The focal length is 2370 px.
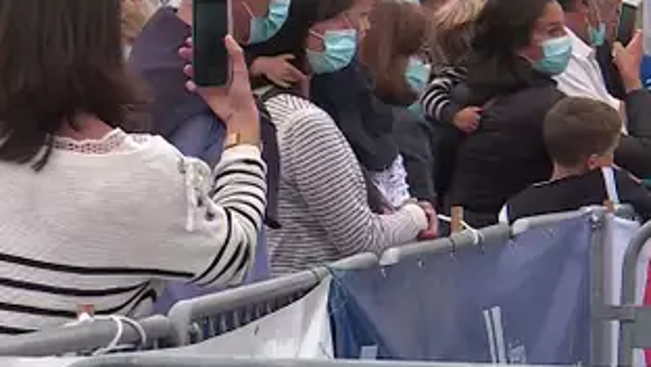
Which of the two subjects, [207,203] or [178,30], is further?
[178,30]

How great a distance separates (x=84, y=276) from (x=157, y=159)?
0.24 m

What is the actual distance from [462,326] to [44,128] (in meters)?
1.94

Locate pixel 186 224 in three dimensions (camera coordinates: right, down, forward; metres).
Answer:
(-0.24, 0.07, 4.05)

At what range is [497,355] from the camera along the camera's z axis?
19.8ft

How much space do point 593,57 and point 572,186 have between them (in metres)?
1.27

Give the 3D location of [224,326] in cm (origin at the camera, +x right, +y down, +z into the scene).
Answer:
(-20, 28, 460)

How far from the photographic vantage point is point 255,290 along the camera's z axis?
4.51 m

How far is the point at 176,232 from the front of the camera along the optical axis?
13.3ft

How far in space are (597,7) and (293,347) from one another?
4198mm

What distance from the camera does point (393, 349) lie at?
523 centimetres

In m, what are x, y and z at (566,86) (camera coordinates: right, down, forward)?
(0.83, -0.33, 8.20)

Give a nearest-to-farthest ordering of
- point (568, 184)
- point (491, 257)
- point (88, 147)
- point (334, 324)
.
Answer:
point (88, 147)
point (334, 324)
point (491, 257)
point (568, 184)

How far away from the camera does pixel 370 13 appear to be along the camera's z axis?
7.31 meters

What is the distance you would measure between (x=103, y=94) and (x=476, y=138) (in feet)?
11.7

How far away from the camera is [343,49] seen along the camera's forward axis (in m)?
6.06

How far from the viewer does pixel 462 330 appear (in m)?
5.77

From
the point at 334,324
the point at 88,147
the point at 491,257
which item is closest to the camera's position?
the point at 88,147

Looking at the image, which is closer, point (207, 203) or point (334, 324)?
point (207, 203)

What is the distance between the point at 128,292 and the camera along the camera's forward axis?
4.16 m

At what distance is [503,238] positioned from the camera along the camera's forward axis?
617 centimetres

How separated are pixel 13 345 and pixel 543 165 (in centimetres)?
397

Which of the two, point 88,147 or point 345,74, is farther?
point 345,74
